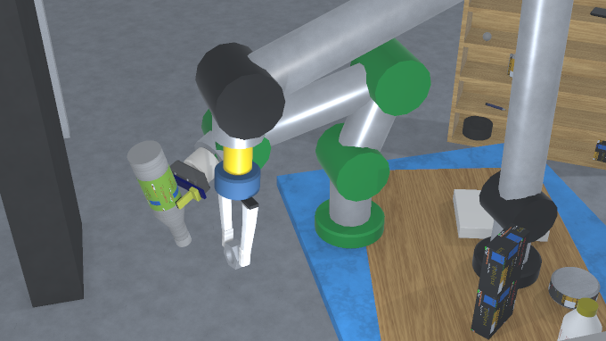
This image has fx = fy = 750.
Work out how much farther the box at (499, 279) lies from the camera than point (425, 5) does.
approximately 0.19m

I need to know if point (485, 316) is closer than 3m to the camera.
yes

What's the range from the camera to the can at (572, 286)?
approximately 1.34m

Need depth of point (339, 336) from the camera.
approximately 1.30m

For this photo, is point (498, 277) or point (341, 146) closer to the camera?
point (498, 277)

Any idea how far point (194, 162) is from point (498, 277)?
approximately 0.57m

